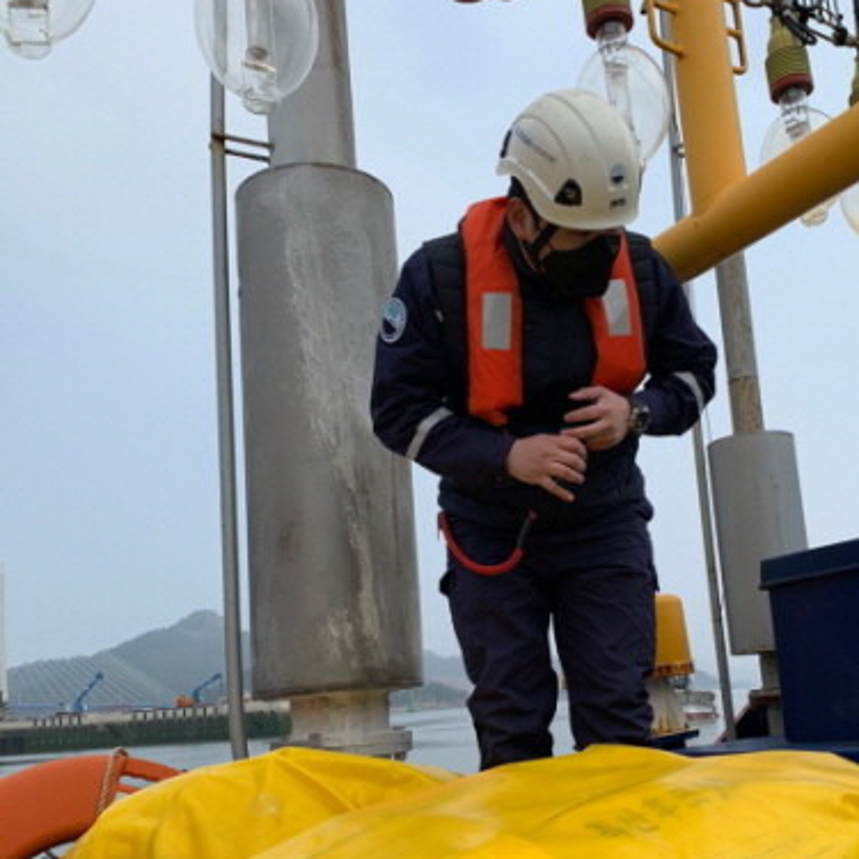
Question: How far would I have to move to get from the person's dark trousers @ x=580, y=619 to the person @ x=546, y=424 in a straight line in m? No need to be exact.
Answer: 0.4 metres

Question: Estimate the distance that separates the white safety helmet @ x=576, y=161 and the grey metal pole @ x=225, y=420. [m] No need to be exact.
Answer: 1.2 metres

Question: Could you check which is nearer to the camera, the person's dark trousers or the grey metal pole @ x=225, y=420?
Answer: the person's dark trousers

Question: Please tell me the depth of the white safety helmet as seen from the camera. [m] No need to be exact.
Answer: 2.9 metres

Question: Depth of the person from the viewer in m? No need to be exact.
Answer: 3.2 metres

Question: Let me check the distance from the spot at pixel x=214, y=846 to the spot at pixel x=518, y=383. [m] No need to be exact.
Answer: 1.1 metres

Question: Give me the range from the camera to the spot at pixel x=514, y=456. [m] No need to be exact.
Answer: 2.9 metres

